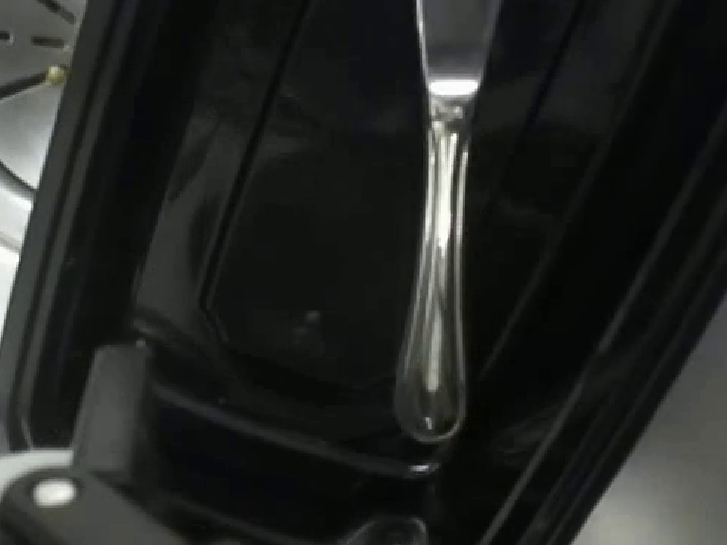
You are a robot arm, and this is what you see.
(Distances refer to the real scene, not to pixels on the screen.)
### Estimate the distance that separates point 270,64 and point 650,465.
6.2in

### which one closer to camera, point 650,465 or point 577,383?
point 577,383

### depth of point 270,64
10.6in

